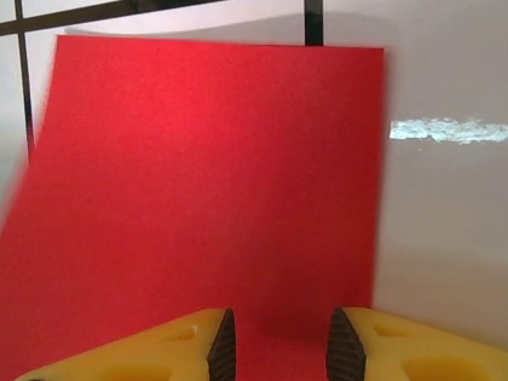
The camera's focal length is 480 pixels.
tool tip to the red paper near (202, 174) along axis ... 24 millimetres
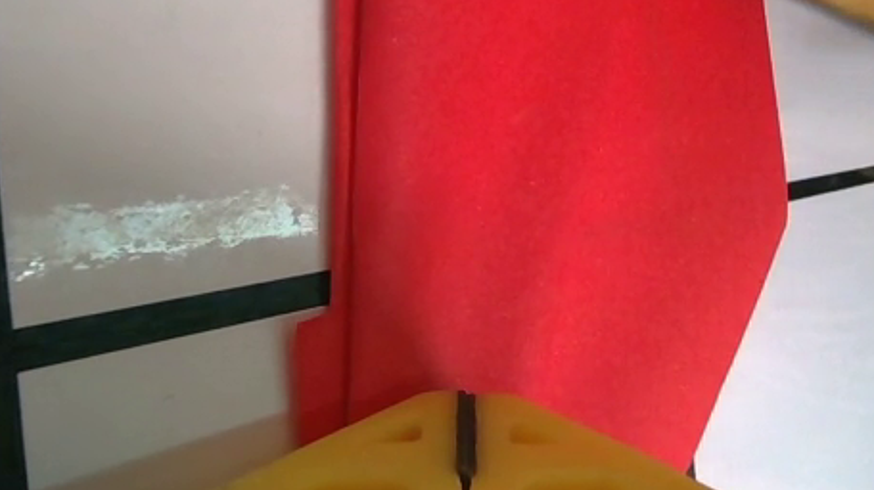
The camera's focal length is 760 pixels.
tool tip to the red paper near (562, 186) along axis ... 30 millimetres
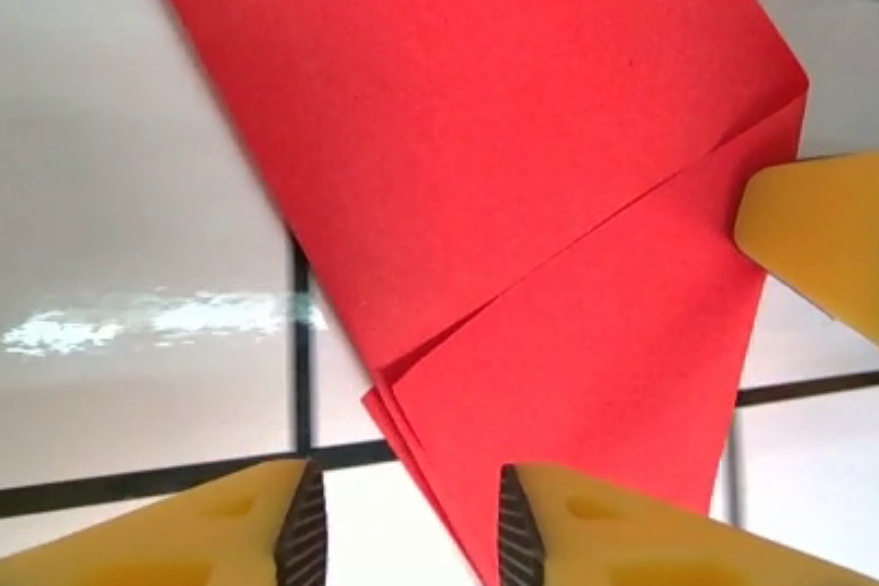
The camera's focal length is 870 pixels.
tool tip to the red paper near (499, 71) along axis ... 82 millimetres
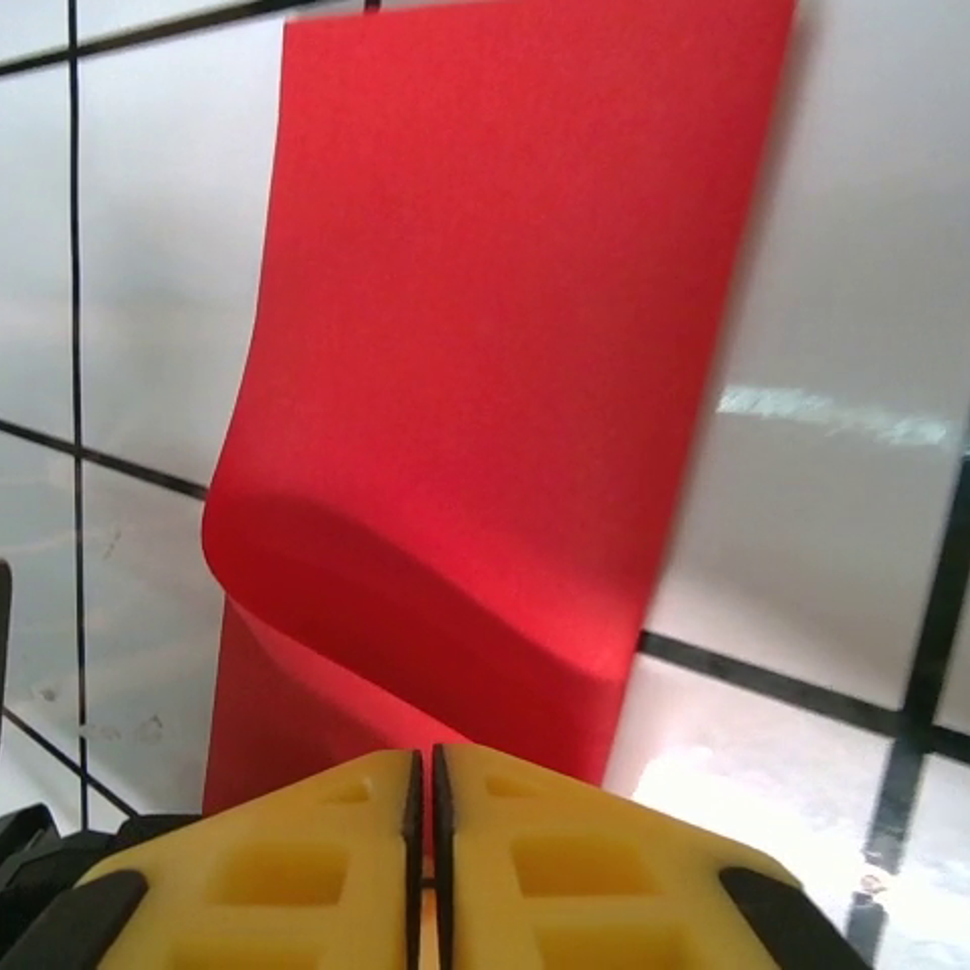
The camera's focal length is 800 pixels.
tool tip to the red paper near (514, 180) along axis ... 64 millimetres
